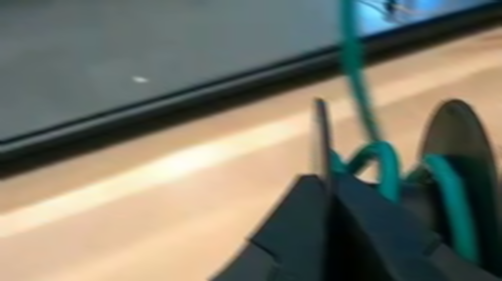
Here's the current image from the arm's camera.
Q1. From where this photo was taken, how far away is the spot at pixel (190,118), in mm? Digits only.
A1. 404

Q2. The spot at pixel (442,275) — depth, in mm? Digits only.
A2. 64

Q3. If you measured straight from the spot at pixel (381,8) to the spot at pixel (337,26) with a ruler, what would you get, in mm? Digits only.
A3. 367

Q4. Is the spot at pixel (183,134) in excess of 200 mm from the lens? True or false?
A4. True.

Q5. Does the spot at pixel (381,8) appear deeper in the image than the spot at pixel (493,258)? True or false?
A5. True.

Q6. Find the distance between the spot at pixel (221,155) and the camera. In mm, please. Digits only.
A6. 369

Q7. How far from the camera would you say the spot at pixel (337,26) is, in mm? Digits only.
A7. 2504

